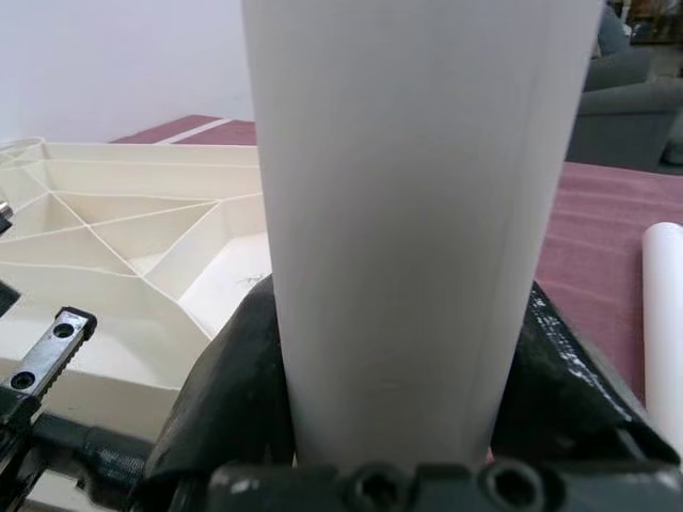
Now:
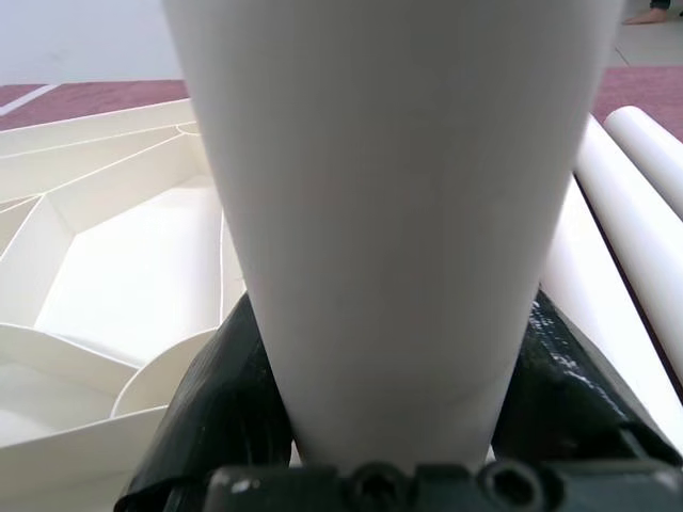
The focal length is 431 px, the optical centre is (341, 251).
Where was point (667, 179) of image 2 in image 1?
out of view
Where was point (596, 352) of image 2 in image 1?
on the gripper
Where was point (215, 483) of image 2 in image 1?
on the gripper
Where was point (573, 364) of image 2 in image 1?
on the gripper
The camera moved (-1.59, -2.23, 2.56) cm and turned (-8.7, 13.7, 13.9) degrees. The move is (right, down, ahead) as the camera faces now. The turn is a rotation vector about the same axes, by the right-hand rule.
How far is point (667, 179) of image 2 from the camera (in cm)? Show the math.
Match in image 1: out of view, so can't triangulate
Depth by eye ≈ 23.2 cm
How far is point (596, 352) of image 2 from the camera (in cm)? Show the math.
Match in image 1: it moves with the camera, so can't triangulate
Depth by eye ≈ 6.4 cm
